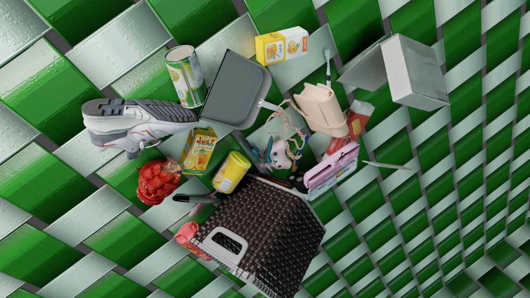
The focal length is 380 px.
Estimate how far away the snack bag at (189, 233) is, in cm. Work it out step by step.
Endpoints: (191, 220), (208, 261)
True size ≈ 12.9 cm
Apparent size = √((208 − 191)² + (261 − 220)²) = 44 px
Depth = focal length × true size / apparent size = 380 × 12.9 / 44 = 111.4 cm
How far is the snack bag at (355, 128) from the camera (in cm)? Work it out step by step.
Endpoints: (357, 100), (323, 160)
True size ≈ 21.4 cm
Apparent size = √((357 − 323)² + (160 − 100)²) = 69 px
Depth = focal length × true size / apparent size = 380 × 21.4 / 69 = 117.9 cm
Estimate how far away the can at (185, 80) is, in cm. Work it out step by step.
Endpoints: (177, 46), (198, 107)
True size ≈ 13.9 cm
Apparent size = √((198 − 177)² + (107 − 46)²) = 65 px
Depth = focal length × true size / apparent size = 380 × 13.9 / 65 = 81.3 cm
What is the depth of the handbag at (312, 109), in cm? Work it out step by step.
Endpoints: (265, 132), (336, 97)
True size ≈ 20.9 cm
Apparent size = √((336 − 265)² + (132 − 97)²) = 79 px
Depth = focal length × true size / apparent size = 380 × 20.9 / 79 = 100.5 cm
